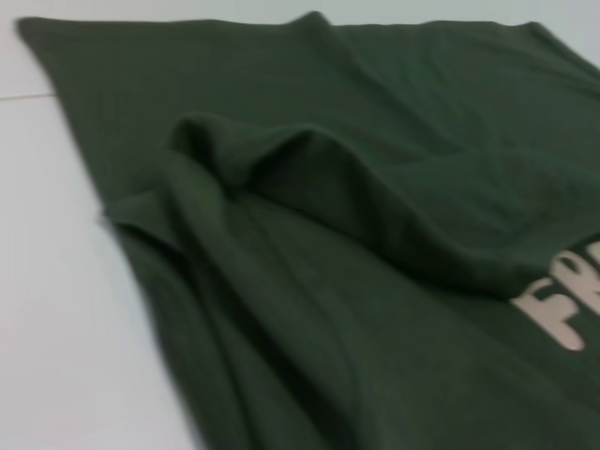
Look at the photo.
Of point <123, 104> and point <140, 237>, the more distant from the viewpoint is point <123, 104>.
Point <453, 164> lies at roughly 37.9 cm from the camera.
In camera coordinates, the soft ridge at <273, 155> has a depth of 26.7 cm.
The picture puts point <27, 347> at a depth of 21.1 cm.
